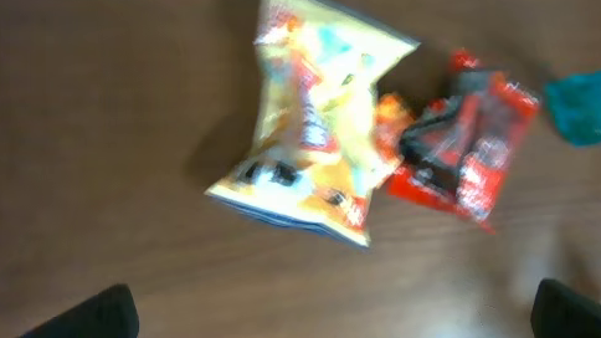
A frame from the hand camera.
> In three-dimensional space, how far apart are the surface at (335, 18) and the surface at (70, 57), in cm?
Roughly 22.7 centimetres in a straight line.
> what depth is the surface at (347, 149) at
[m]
Estimated at 0.332 metres.
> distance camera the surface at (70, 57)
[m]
I'd say 0.356 metres.
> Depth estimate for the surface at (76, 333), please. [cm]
The camera is 7.9 centimetres from the surface at (76, 333).
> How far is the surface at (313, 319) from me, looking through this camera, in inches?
Maybe 14.7 inches.
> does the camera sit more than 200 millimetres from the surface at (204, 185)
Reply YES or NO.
YES
